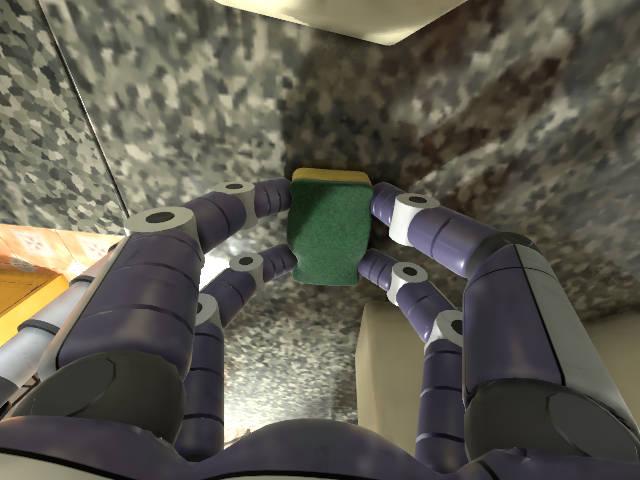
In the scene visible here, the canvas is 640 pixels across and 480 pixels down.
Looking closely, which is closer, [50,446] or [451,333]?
[50,446]

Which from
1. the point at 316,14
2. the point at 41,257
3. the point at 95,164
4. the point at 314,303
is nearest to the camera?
the point at 316,14

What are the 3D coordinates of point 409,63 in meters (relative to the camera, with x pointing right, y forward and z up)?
(0.055, 0.149, 0.109)

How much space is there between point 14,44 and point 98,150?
2.77 inches

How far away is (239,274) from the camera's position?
17.2 cm

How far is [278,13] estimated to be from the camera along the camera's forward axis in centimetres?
12.4

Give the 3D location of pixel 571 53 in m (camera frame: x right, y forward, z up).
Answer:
(0.147, 0.141, 0.109)

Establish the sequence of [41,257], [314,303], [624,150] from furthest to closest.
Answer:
[41,257], [314,303], [624,150]

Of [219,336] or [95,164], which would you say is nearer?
[219,336]

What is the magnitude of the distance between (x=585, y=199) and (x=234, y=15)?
0.279 m

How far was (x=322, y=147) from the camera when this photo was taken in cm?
18.1

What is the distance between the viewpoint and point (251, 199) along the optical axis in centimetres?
15.5

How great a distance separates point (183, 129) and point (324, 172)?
0.110 metres

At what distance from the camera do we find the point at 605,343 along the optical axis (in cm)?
23.8

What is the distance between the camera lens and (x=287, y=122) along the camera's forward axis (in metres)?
0.173

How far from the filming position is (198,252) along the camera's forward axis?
0.352 feet

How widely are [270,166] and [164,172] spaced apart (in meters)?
0.091

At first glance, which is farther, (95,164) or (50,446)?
(95,164)

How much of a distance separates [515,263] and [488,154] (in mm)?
123

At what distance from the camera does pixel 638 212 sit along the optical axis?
19.1cm

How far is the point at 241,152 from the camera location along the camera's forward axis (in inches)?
7.39

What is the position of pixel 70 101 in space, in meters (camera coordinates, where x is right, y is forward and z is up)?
(-0.181, 0.176, 0.101)

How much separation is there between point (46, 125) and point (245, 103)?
0.161 metres
